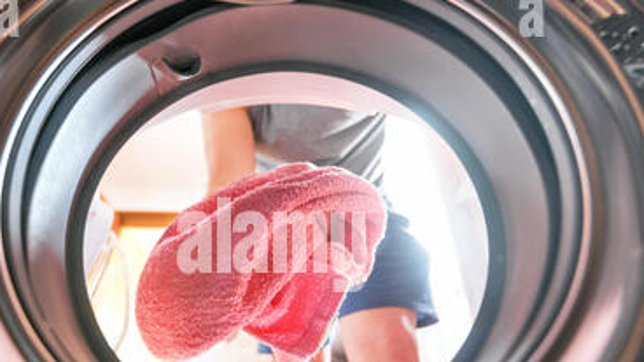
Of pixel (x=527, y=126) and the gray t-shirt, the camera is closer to pixel (x=527, y=126).
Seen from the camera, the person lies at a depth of 1.92 m.
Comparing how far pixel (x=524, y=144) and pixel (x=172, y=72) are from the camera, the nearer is pixel (x=524, y=144).
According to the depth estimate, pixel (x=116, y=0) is 1.14 m from the camera.
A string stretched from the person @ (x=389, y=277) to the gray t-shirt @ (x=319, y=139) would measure 0.45 m.
